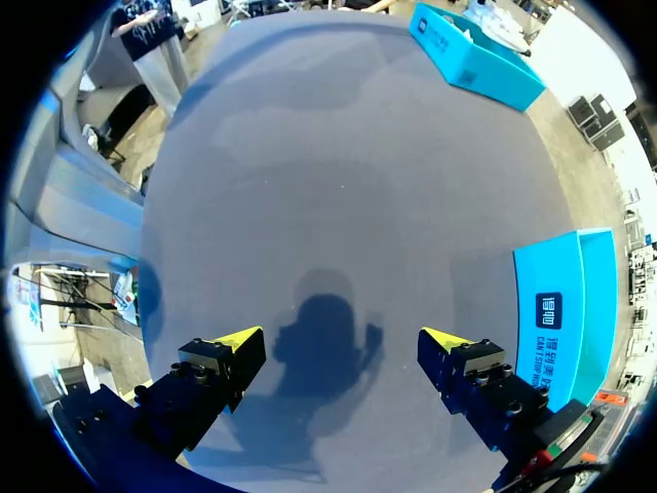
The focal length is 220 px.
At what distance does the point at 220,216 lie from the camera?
268 mm

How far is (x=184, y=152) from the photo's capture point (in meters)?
0.282

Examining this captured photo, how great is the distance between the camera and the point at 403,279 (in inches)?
10.61

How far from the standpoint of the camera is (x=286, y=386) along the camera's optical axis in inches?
9.31

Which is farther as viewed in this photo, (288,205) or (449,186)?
(449,186)

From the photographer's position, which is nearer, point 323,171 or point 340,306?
point 340,306

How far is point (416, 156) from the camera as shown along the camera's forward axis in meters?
0.303

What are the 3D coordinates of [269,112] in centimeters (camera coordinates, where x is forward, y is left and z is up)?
(30.3, 12.7, 24.4)

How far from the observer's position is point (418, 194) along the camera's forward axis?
0.957 ft

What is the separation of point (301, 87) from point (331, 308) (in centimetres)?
39.1

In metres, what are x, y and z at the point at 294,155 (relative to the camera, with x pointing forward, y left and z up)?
(0.290, 0.071, 0.143)

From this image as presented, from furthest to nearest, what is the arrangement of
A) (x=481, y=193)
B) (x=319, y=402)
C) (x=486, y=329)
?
(x=481, y=193) > (x=486, y=329) > (x=319, y=402)

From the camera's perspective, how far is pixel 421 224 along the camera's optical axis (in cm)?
28.4

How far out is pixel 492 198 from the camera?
0.303m

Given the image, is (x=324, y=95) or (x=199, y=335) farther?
(x=324, y=95)

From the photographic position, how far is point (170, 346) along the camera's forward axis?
22.8cm

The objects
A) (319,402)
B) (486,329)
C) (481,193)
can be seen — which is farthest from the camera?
(481,193)

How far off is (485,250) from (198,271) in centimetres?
42.5

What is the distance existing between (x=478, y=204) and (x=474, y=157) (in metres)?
0.100

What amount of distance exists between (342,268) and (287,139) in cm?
21.5

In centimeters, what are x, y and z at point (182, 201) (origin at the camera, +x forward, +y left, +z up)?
(26.7, 25.5, 8.1)

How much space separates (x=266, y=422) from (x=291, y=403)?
58 millimetres

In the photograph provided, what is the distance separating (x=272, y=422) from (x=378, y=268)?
0.877 feet
